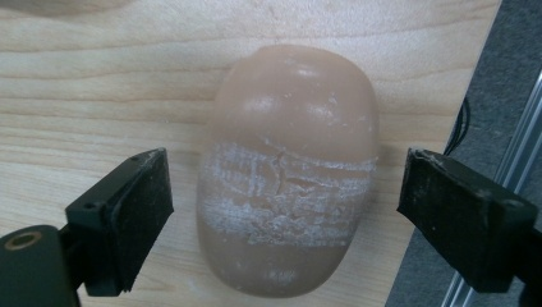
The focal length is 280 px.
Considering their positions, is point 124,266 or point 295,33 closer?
point 124,266

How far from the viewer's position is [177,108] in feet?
0.346

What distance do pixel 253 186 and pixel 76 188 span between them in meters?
0.085

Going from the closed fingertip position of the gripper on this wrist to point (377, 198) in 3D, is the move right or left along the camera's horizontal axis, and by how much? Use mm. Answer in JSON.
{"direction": "right", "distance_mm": 36}

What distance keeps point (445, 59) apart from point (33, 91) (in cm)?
15.3

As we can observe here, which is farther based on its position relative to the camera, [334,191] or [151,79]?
[151,79]

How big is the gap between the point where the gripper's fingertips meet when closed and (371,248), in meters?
0.051

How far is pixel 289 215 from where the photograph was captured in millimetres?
80

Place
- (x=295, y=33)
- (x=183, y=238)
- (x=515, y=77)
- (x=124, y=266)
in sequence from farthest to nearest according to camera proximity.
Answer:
(x=515, y=77), (x=183, y=238), (x=295, y=33), (x=124, y=266)

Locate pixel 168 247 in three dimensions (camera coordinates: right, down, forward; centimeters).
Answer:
(-4.5, 4.2, 12.2)

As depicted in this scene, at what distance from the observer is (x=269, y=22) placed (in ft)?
0.317

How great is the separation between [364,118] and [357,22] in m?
0.040

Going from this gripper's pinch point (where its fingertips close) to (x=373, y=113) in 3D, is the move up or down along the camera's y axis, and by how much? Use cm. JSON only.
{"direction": "up", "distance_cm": 1.8}

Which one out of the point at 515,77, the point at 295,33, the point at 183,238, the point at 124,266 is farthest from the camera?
the point at 515,77

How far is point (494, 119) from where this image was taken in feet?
2.471

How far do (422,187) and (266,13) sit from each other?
0.249 feet

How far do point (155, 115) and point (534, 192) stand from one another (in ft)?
3.530

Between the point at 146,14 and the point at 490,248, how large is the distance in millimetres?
121

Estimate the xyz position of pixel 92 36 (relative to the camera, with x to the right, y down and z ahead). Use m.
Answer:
(-0.064, -0.042, 0.099)

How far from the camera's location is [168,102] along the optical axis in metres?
0.105

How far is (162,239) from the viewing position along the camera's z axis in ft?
0.398

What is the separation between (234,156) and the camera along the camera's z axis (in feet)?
0.255

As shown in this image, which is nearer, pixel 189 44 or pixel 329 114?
pixel 329 114

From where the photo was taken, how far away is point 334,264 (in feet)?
0.280

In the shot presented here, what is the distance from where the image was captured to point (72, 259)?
58 mm

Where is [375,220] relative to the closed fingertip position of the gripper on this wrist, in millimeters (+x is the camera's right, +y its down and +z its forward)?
(36, 22, 5)

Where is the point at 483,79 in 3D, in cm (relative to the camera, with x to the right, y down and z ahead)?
(56.0, -19.2, 72.3)
